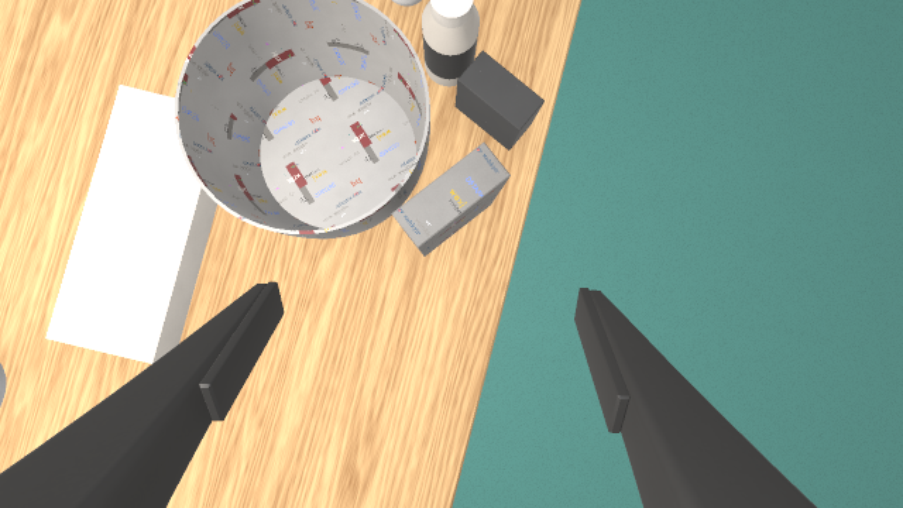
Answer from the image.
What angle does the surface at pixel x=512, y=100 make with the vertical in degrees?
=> 90°.
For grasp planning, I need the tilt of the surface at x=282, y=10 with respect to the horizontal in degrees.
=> 89°.
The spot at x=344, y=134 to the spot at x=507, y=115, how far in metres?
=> 0.144 m.
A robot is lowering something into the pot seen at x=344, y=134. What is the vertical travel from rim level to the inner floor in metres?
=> 0.104 m.
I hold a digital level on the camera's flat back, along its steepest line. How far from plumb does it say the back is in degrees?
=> 87°.
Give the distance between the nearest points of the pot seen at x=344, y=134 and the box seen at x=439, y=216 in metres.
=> 0.009 m.
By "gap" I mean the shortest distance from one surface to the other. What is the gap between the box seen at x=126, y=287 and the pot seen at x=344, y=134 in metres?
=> 0.013 m.
